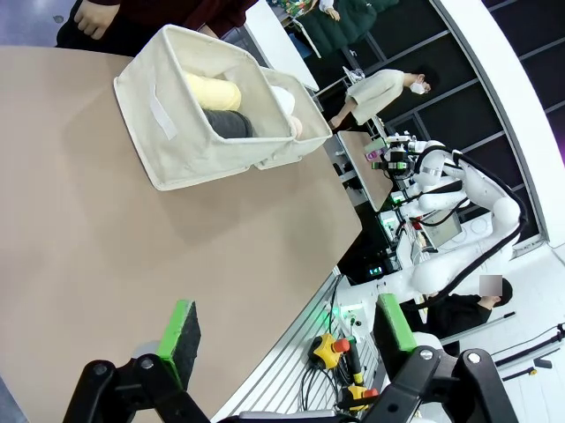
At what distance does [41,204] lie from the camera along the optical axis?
0.966 feet

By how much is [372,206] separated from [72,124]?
1.925m

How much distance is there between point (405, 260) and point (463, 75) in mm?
3324

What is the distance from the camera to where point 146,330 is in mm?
352

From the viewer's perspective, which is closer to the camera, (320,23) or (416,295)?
(416,295)

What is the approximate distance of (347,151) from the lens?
2018mm

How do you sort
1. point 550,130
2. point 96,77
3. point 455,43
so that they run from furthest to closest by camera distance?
point 455,43 > point 550,130 > point 96,77

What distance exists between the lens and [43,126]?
0.322m

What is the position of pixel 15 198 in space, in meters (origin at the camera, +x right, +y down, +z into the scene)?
(-0.293, -0.020, 0.266)

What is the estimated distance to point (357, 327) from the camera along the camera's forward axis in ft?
3.514

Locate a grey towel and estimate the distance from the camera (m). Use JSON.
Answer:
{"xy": [231, 123], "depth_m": 0.563}

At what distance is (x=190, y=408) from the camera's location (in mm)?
76

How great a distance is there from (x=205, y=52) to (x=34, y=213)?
416mm

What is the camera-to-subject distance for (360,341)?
1.095m

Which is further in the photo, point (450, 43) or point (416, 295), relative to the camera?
point (450, 43)

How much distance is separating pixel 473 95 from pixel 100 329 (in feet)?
16.248

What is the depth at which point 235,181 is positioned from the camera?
64.0 cm

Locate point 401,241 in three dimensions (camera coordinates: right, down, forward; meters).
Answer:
(0.926, 0.188, 2.349)
